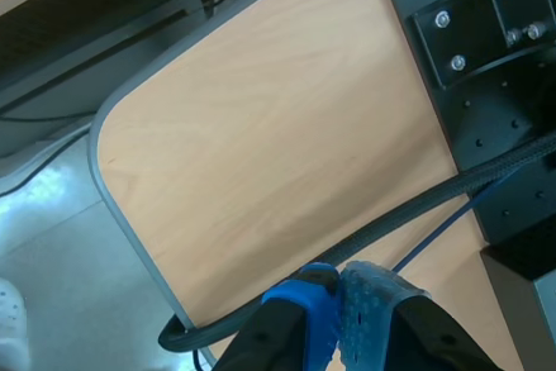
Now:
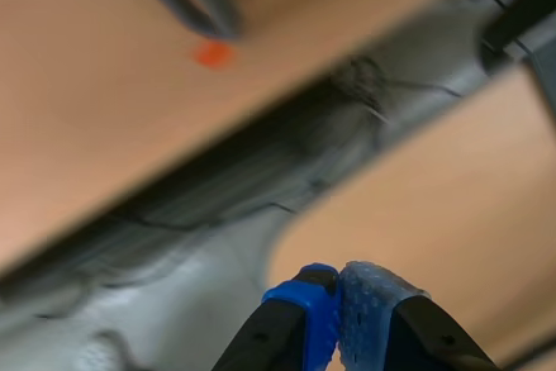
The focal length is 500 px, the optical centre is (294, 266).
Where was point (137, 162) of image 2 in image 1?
out of view
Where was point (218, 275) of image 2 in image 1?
[83, 189]
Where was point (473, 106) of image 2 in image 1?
out of view
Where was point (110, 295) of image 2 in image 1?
out of view
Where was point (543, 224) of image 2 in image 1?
[378, 107]
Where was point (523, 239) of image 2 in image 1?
[359, 122]
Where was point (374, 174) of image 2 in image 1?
[208, 45]
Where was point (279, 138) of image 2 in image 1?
[121, 17]
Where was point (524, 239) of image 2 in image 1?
[360, 122]
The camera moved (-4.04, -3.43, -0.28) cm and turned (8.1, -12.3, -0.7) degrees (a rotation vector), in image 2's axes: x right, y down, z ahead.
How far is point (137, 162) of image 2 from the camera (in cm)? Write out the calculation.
In image 1: out of view, so can't triangulate
Estimated depth ≈ 39.3 cm
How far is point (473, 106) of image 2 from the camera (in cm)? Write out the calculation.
In image 1: out of view, so can't triangulate
Estimated depth ≈ 35.0 cm
